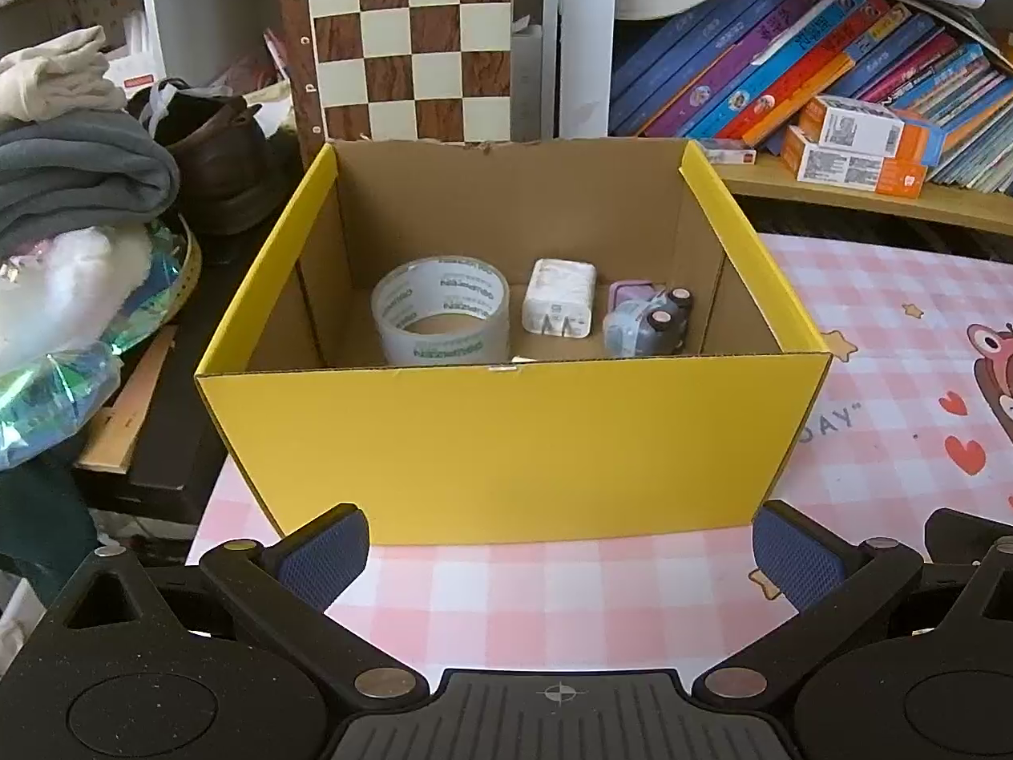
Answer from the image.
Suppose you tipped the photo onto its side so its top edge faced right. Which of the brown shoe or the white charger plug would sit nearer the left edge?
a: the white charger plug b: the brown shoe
a

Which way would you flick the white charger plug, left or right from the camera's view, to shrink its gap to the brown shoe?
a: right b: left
b

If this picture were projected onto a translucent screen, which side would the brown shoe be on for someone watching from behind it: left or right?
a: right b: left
a

